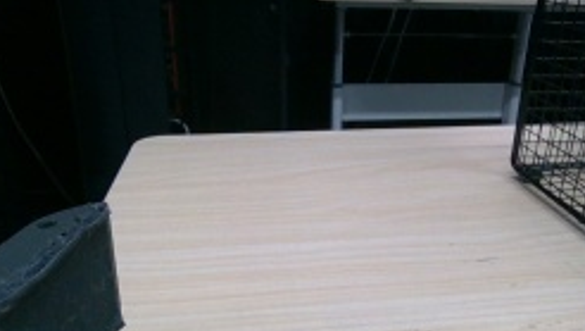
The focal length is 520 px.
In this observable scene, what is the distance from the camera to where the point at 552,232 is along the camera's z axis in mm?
320

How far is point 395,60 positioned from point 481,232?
1792 millimetres

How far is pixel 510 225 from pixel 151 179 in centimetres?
26.9

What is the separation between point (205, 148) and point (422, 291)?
0.274 meters

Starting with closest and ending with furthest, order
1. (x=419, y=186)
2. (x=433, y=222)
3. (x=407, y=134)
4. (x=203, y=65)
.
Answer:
(x=433, y=222)
(x=419, y=186)
(x=407, y=134)
(x=203, y=65)

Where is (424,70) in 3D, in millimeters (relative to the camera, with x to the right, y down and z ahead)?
(528, -379, 2052)

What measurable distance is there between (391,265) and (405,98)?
160.5 centimetres

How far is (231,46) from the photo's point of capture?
5.877 ft

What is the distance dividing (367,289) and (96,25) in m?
1.225

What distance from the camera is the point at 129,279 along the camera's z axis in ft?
0.916

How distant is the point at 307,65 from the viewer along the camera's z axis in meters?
2.001

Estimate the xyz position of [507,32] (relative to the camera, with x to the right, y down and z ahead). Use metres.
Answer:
(0.861, -0.532, 2.035)

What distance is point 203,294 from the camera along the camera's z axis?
0.868 feet

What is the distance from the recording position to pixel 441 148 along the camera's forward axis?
468mm

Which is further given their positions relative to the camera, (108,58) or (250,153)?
(108,58)

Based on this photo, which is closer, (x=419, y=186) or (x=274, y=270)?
(x=274, y=270)

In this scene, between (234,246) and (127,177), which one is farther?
(127,177)

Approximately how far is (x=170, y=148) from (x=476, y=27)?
1829 millimetres

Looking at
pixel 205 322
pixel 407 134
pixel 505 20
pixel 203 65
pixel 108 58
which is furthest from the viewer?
pixel 505 20

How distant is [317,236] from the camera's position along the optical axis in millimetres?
321

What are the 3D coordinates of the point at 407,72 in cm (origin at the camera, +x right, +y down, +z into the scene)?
(46.1, -36.8, 205.1)

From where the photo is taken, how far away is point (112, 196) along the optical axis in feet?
1.272

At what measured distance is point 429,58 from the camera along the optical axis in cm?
204.0
